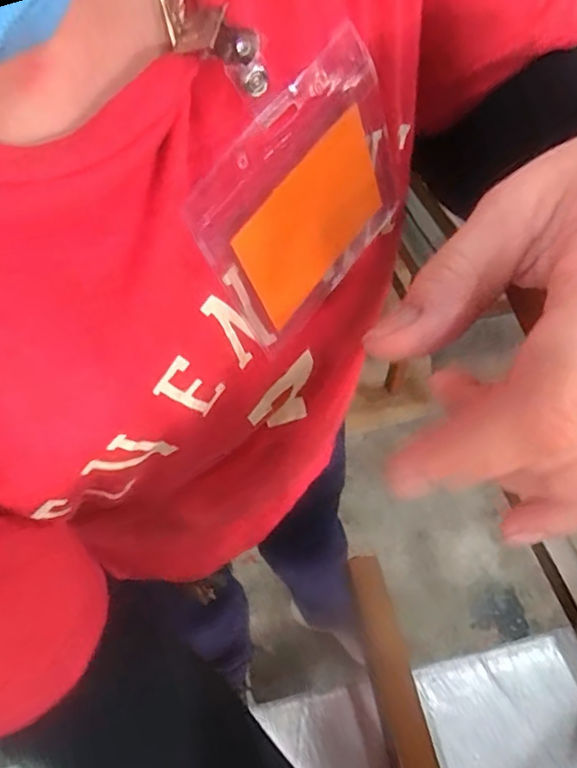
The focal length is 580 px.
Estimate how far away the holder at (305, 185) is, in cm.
22.6
